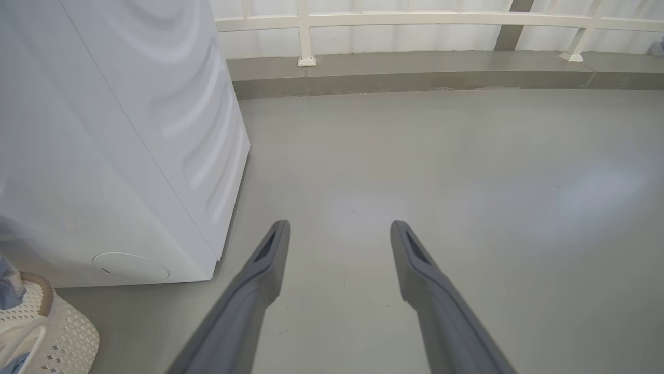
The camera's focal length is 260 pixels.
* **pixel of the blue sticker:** not visible
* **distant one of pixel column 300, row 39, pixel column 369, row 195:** pixel column 300, row 39
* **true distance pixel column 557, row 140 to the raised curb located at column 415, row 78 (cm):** 47.1
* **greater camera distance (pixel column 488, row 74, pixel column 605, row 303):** pixel column 488, row 74
